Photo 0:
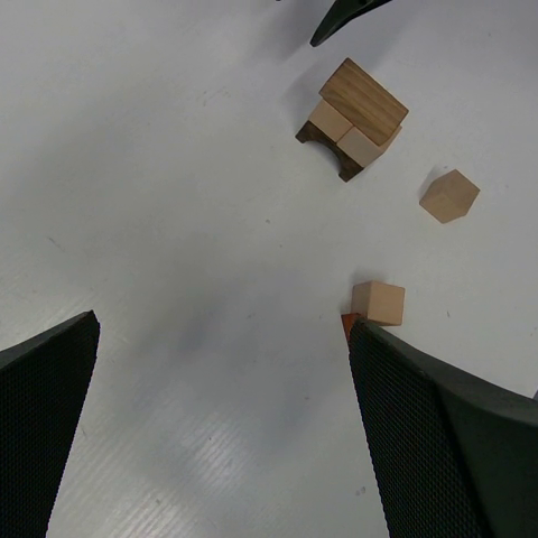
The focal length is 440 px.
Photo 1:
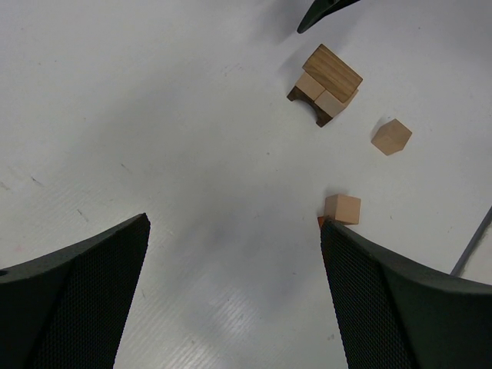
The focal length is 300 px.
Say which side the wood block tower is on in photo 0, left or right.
Right
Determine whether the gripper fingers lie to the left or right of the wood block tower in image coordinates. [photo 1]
Left
